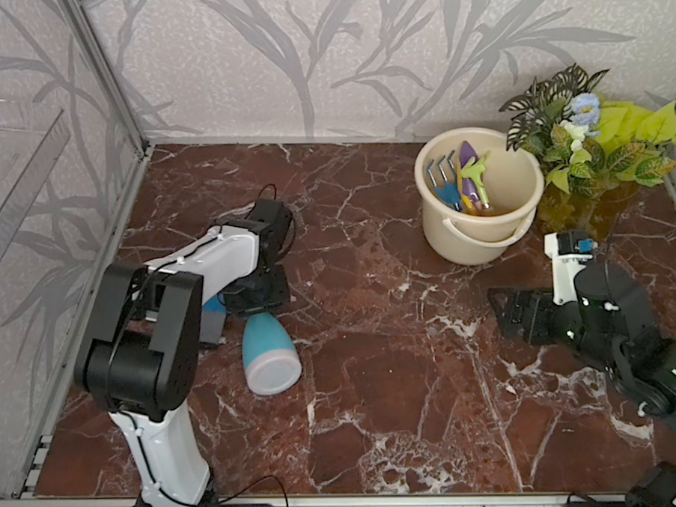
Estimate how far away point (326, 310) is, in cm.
97.3
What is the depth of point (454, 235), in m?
0.890
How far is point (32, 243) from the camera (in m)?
0.915
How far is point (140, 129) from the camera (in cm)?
123.3
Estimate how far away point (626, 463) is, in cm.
81.4
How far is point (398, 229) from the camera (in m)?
1.075
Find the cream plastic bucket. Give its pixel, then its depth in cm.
(480, 189), 101.2 cm
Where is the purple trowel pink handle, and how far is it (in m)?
(467, 153), 1.014 m
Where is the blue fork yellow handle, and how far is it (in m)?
(447, 191), 1.007 m
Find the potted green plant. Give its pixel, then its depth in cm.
(589, 147), 91.6 cm
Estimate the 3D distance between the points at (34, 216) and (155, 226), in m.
0.218
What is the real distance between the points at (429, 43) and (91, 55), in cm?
65.0
